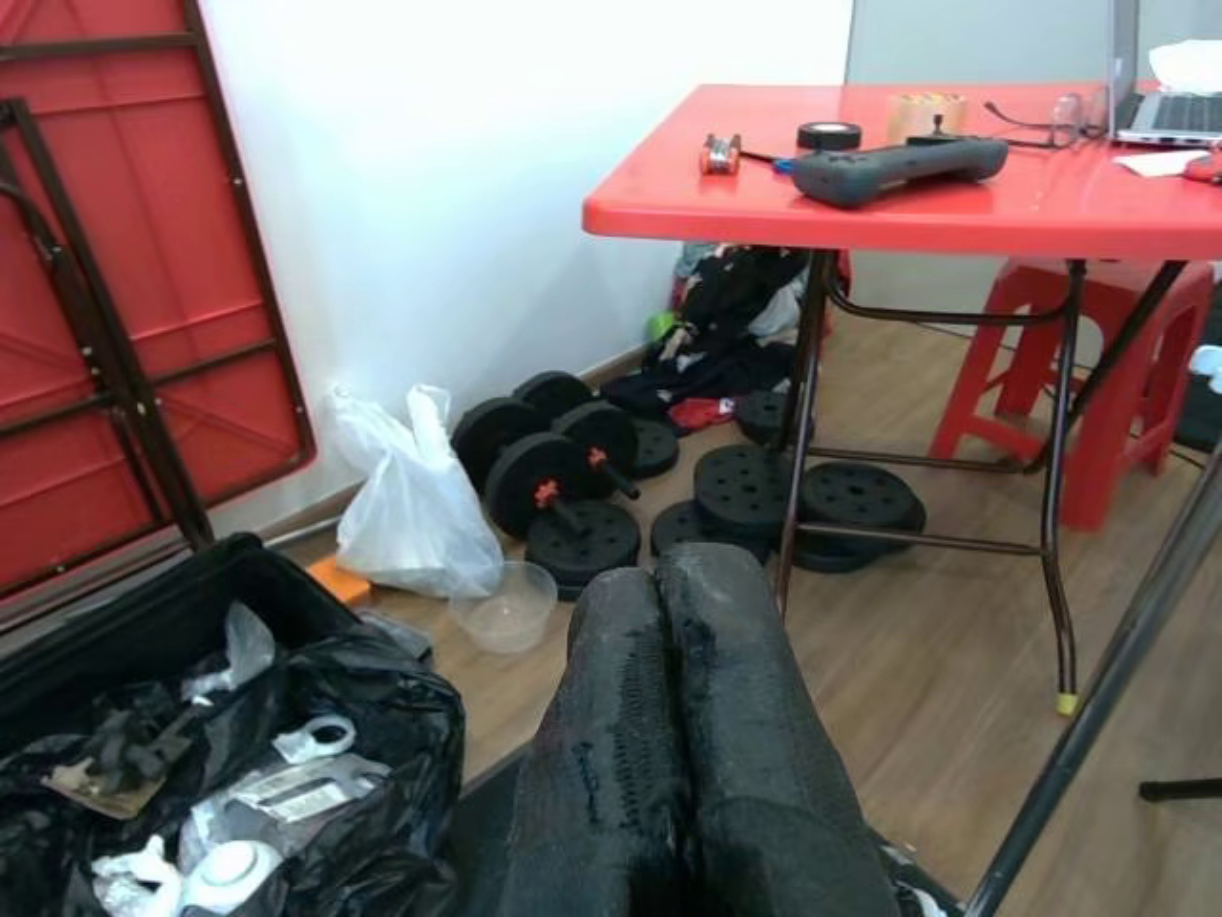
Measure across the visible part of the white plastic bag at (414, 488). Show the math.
Actual size ≈ 33.4 cm
Opposite edges: (410, 390), (420, 591)
Apparent size = sqrt((420 - 410)^2 + (591 - 390)^2) = 201 px
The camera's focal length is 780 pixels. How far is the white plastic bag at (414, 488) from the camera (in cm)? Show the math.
Distance from the camera = focal length * actual size / apparent size = 780 * 33.4 / 201 = 129.6 cm
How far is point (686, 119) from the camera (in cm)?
109.3
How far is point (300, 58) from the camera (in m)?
1.148
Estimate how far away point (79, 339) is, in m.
0.987
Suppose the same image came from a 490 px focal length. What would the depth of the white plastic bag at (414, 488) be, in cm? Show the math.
Distance from the camera = focal length * actual size / apparent size = 490 * 33.4 / 201 = 81.4 cm
